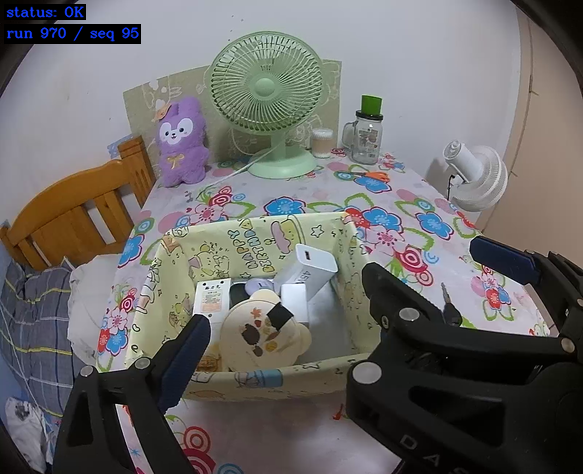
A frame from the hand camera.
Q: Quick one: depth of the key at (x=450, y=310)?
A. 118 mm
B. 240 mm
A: B.
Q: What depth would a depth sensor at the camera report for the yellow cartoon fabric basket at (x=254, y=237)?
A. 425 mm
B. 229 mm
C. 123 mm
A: B.
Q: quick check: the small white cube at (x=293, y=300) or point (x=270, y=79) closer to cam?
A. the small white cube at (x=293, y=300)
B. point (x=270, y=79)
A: A.
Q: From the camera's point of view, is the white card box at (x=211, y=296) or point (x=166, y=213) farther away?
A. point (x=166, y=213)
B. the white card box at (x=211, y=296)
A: A.
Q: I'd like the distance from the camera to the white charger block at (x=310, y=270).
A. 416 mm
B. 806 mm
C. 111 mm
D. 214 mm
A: D.
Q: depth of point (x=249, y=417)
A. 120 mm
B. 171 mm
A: B.
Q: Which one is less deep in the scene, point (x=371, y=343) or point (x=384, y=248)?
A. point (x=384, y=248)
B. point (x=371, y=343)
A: B.
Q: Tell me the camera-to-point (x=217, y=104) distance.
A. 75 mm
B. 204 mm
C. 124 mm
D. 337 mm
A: D.
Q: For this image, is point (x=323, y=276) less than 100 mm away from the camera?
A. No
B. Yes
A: A.
